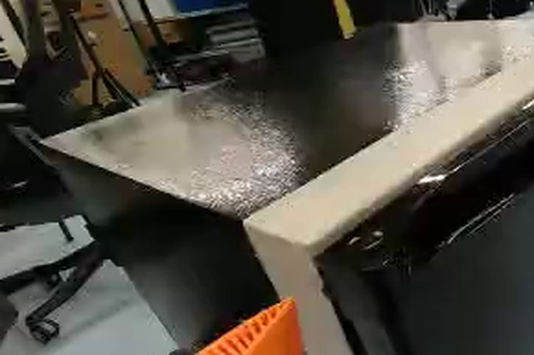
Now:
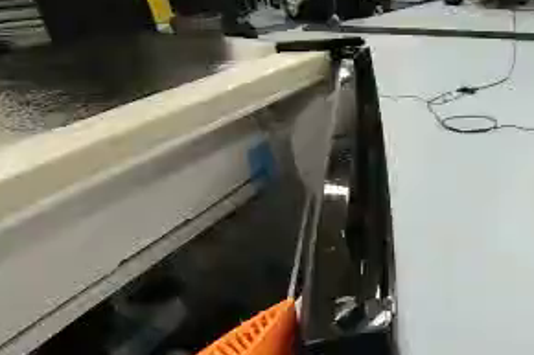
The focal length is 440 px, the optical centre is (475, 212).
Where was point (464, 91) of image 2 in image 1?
out of view
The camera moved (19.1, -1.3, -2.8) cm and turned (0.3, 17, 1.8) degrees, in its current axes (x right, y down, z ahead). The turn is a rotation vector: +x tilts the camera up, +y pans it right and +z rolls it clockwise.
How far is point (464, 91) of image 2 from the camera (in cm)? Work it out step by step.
Same point in image 1: out of view, so can't triangulate
Depth by eye ≈ 308.5 cm
